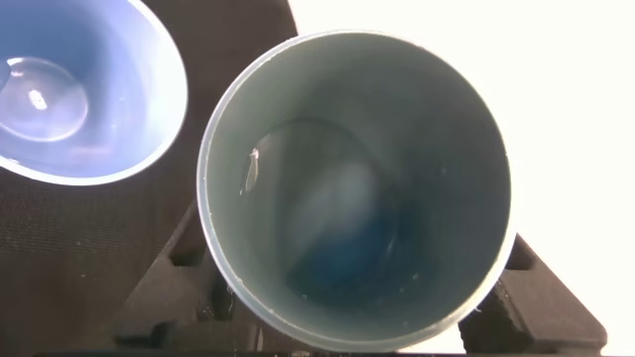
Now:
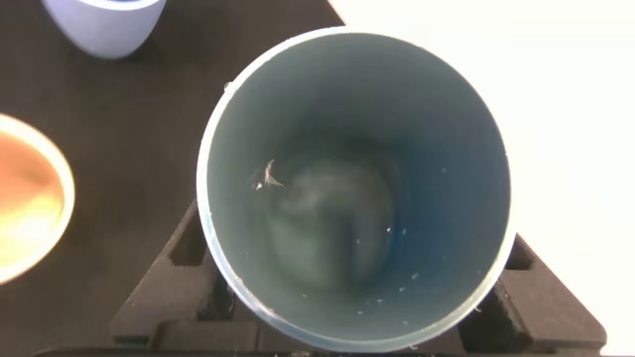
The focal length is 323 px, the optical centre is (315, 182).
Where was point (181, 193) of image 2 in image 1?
[79, 334]
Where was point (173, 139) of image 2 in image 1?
[92, 260]
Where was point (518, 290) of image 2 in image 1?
on the gripper
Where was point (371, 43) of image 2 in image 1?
on the gripper
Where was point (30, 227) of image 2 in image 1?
out of view
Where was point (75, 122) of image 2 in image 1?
out of view
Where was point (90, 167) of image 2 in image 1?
out of view
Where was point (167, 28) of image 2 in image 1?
hidden
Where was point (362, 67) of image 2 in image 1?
moved
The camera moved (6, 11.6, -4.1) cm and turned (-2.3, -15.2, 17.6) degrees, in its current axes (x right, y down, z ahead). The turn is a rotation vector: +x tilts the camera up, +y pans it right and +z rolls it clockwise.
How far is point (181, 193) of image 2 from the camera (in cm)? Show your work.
Same point in image 1: (79, 334)
Lens distortion: small
Without the rotation = (79, 334) rotated by (2.3, 15.2, -17.6) degrees = (238, 345)
Disparity in y = 345 - 193 = 152 px
Pixels from centre = 345 - 182 = 163 px
Depth = (focal length * move down - pixels from centre * move ahead) / disparity = (323 * 11.6 - 163 * (-4.1)) / 152 = (3746.8 - (-668.3)) / 152 = 4415.1 / 152 = 29.0 cm
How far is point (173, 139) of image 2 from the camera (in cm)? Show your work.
Same point in image 1: (92, 260)
Lens distortion: small
Without the rotation = (92, 260) rotated by (2.3, 15.2, -17.6) degrees = (228, 282)
Disparity in y = 282 - 139 = 143 px
Pixels from centre = 282 - 182 = 100 px
Depth = (focal length * move down - pixels from centre * move ahead) / disparity = (323 * 11.6 - 100 * (-4.1)) / 143 = (3746.8 - (-410)) / 143 = 4156.8 / 143 = 29.1 cm
